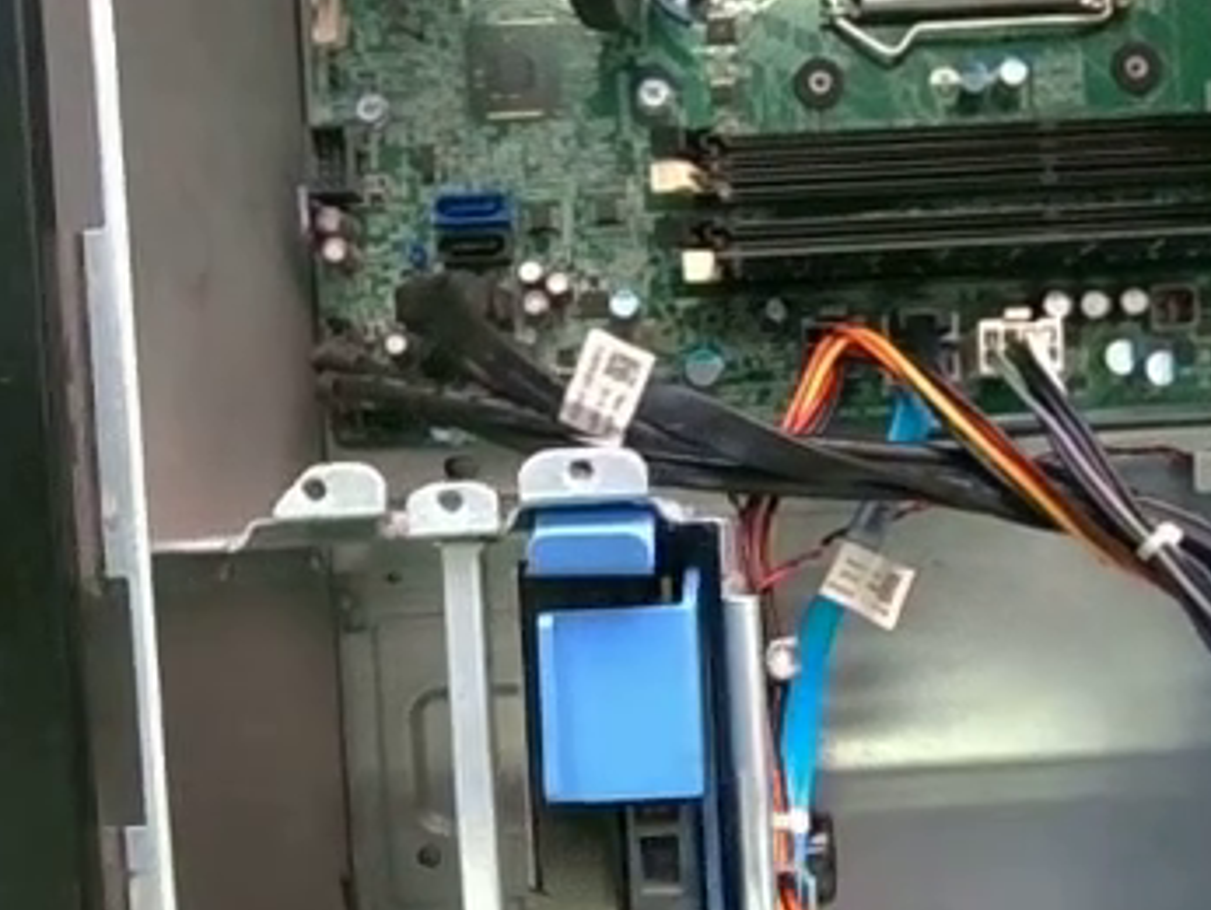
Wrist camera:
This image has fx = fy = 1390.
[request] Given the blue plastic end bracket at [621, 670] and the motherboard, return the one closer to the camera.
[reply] the blue plastic end bracket
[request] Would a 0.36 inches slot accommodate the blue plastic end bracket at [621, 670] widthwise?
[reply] no
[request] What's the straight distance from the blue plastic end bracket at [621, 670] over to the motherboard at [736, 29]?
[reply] ~7.7 inches
